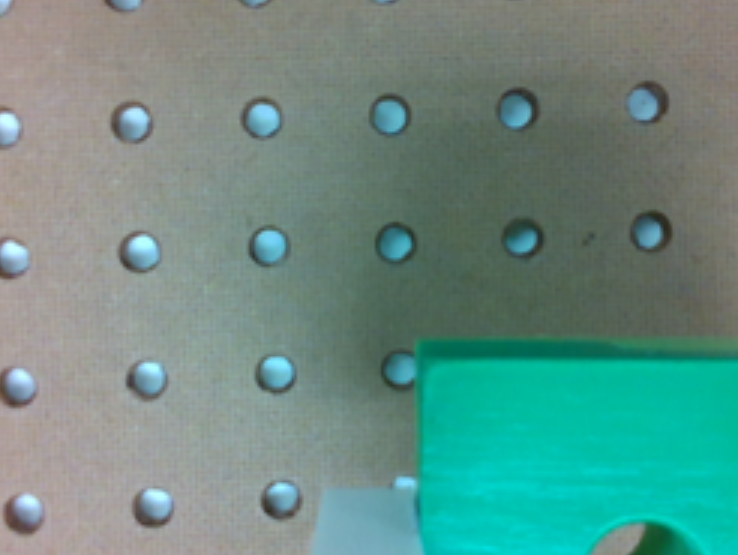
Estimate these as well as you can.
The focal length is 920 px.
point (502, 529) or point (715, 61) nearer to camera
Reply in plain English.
That's point (502, 529).
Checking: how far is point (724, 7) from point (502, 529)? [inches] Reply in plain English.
Looks like 4.6 in.
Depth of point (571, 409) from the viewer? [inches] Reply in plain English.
Estimated at 4.5 in.
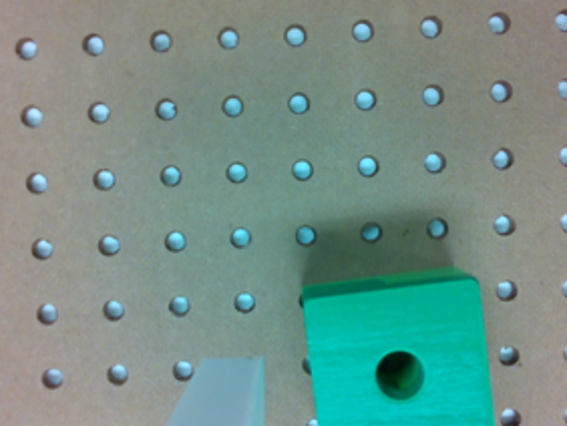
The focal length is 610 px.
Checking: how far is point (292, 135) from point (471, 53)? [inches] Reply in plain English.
Looks like 2.9 in.
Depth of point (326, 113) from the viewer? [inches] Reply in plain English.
Estimated at 9.2 in.
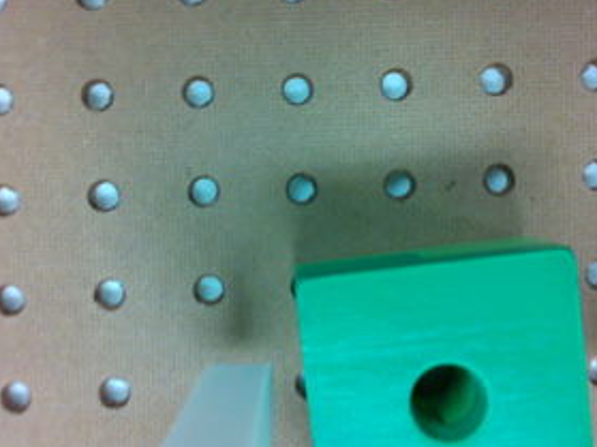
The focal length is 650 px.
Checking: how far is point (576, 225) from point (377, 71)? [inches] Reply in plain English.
Looks like 2.5 in.
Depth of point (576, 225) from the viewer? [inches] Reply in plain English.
Estimated at 6.6 in.
